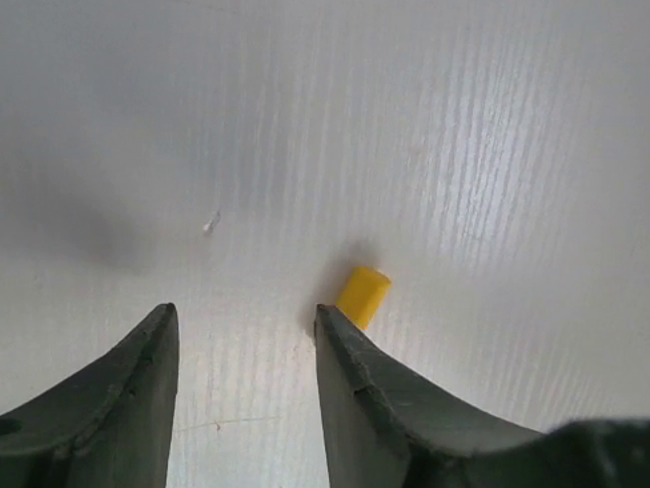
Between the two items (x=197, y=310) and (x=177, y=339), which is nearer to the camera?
(x=177, y=339)

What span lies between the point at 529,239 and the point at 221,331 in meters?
0.112

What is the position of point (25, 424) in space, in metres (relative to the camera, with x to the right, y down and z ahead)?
(-0.039, 0.023, 0.070)

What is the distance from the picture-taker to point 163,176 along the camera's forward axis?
0.141 metres

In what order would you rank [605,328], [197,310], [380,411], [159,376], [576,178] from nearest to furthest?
[380,411]
[159,376]
[197,310]
[576,178]
[605,328]

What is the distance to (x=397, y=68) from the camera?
15.7 cm

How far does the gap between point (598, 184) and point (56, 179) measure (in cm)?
17.9

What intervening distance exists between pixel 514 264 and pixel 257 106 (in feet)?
0.379

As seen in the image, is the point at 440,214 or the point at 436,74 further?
the point at 440,214

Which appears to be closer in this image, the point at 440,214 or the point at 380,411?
the point at 380,411

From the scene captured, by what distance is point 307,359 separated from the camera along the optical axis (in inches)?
7.42

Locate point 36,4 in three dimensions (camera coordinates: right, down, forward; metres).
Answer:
(-0.060, -0.050, 0.113)

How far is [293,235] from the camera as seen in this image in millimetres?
165

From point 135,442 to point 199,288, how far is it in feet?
0.249

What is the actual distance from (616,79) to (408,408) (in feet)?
0.513

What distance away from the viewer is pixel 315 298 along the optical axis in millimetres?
179

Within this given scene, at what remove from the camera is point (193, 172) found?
0.472 feet

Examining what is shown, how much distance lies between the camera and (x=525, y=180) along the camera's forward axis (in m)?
0.196

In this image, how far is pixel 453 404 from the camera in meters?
0.087

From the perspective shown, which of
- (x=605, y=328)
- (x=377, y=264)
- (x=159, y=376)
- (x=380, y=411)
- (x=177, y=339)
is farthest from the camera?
(x=605, y=328)

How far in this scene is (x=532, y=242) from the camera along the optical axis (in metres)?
0.210

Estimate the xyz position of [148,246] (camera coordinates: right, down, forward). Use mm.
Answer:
(-47, 1, 147)

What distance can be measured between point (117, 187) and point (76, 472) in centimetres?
9.1
